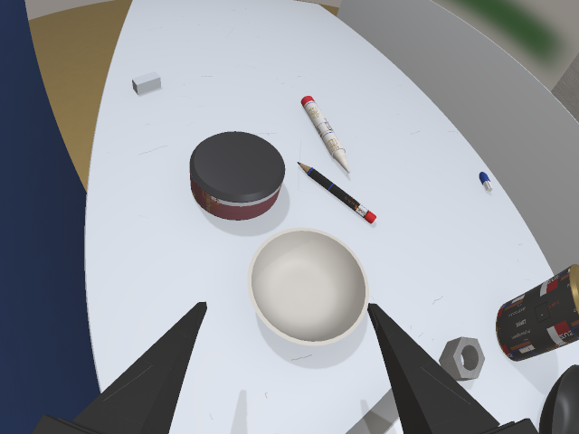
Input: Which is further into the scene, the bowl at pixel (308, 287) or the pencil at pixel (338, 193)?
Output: pencil
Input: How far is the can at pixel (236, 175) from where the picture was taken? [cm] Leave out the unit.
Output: 23.2
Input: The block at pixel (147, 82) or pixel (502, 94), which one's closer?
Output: block at pixel (147, 82)
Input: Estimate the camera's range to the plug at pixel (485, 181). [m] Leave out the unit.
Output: 0.379
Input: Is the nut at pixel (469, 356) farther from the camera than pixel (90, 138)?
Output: no
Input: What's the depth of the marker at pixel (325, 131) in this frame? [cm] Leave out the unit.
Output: 32.7
